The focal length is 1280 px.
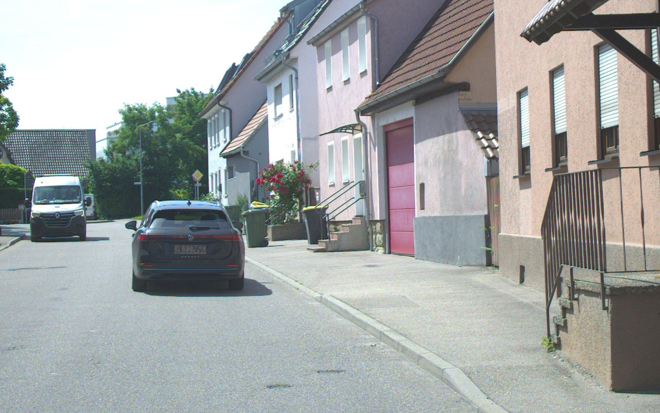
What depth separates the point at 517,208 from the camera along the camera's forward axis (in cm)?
1962

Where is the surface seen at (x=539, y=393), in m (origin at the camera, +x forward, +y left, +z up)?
(9.20, -1.51, -1.33)

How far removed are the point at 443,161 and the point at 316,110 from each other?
588 inches

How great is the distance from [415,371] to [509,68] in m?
10.1

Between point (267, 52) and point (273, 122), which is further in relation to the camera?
point (267, 52)

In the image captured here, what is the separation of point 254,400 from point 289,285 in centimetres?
1283

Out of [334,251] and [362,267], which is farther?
[334,251]

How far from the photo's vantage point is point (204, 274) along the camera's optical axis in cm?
1941

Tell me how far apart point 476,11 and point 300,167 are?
42.9 feet

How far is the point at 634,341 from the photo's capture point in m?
8.98

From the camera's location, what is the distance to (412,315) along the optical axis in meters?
14.6

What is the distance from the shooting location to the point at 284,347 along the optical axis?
12.6 m

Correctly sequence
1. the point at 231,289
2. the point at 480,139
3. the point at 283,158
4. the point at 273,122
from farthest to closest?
the point at 273,122 > the point at 283,158 > the point at 480,139 > the point at 231,289

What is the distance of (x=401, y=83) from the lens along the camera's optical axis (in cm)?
2938

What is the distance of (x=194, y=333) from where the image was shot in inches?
544

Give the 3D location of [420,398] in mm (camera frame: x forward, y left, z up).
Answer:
(9324, -662, -1389)

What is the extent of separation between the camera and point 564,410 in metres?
8.43

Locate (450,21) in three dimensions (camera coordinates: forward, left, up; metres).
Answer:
(29.87, -2.82, 4.29)

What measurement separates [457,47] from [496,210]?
447 centimetres

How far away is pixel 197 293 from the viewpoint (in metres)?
20.0

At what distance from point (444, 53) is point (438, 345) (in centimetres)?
1589

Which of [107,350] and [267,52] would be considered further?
[267,52]

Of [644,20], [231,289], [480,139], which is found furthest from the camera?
[480,139]
